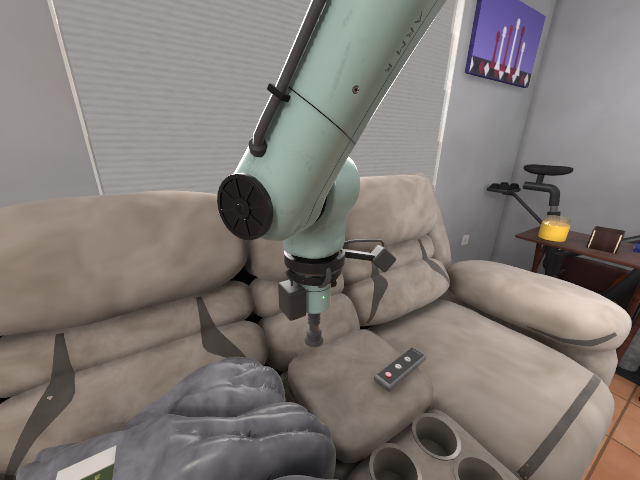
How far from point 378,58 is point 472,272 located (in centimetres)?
110.8

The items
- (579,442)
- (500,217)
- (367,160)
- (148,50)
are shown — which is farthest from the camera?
(500,217)

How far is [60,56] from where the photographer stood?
2.385 feet

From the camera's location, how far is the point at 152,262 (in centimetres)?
57.0

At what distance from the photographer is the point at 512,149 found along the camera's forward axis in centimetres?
217.9

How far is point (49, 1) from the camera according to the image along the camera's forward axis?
688 mm

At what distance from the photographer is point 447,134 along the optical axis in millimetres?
1688

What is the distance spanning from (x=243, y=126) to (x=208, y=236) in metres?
0.604

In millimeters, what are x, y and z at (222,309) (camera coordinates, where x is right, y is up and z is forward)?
(-252, -180, 690)

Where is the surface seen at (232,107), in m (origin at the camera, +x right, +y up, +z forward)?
(-0.333, 0.504, 1.013)

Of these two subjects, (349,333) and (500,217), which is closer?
(349,333)

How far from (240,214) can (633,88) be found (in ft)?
8.739

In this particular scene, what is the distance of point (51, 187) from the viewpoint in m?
0.794

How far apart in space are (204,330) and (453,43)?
1904 millimetres

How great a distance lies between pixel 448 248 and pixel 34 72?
1.530 meters

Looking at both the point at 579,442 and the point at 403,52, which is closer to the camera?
the point at 403,52

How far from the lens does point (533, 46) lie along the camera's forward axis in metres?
1.851

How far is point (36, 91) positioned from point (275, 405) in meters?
1.010

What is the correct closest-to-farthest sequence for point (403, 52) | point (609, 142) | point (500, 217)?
point (403, 52) → point (609, 142) → point (500, 217)

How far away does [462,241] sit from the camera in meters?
2.174

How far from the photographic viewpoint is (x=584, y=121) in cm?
187.2

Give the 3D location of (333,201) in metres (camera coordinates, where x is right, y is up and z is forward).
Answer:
(0.012, 0.034, 0.234)

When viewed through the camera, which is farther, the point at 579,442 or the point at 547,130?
the point at 547,130
